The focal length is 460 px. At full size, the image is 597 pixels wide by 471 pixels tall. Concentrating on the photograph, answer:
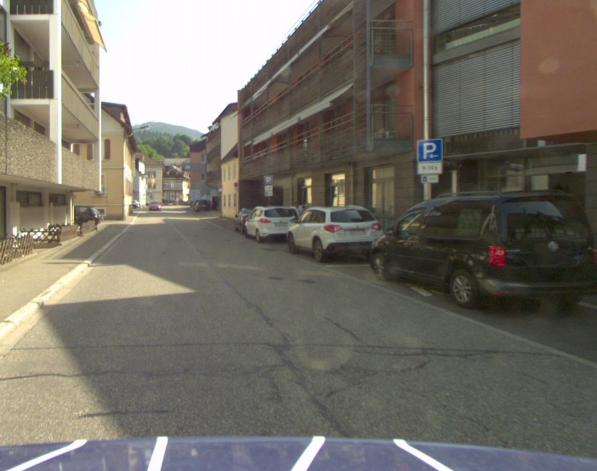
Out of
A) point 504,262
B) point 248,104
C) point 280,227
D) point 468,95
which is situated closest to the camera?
point 504,262

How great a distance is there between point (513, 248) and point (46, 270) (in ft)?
30.0

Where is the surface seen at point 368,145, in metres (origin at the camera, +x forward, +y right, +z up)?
(17.23, 2.16, 3.14)

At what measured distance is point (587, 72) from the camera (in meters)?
11.6

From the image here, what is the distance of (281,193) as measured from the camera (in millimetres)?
38168

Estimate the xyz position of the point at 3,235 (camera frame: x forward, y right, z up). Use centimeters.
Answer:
(1292, -936, -7)

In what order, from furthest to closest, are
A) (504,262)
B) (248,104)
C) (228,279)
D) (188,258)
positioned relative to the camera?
(248,104)
(188,258)
(228,279)
(504,262)

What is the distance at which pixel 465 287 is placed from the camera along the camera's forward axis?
8.36m

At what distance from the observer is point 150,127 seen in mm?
36398

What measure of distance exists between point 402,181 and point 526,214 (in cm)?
1066

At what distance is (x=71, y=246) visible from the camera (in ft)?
50.6

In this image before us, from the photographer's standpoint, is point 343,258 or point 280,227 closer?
point 343,258

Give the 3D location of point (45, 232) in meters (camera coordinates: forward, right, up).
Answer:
(17.71, -10.72, 0.04)

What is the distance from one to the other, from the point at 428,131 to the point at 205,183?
2453 inches

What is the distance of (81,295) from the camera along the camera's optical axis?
26.4 feet

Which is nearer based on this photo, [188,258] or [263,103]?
[188,258]

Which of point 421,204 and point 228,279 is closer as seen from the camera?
point 228,279

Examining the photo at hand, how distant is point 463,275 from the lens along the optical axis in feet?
28.7

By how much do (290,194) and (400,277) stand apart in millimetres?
19960

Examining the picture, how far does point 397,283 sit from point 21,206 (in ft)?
41.7

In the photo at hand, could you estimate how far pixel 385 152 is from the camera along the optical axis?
1737 cm

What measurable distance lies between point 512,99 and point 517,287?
9454mm

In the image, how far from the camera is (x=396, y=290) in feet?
33.4
